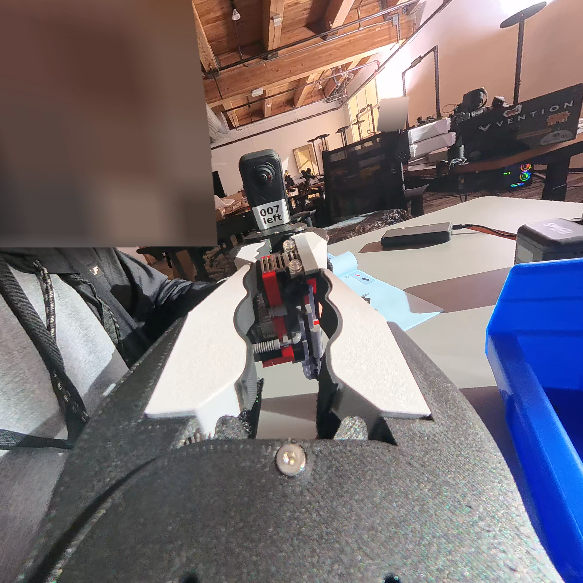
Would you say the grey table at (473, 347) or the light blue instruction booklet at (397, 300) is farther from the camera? light blue instruction booklet
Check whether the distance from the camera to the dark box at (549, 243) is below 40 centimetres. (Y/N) Y
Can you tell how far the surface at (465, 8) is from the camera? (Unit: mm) 3697
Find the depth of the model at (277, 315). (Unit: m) 0.147
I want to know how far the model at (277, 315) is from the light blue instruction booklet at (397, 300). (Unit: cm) 26.1
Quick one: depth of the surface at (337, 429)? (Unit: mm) 207
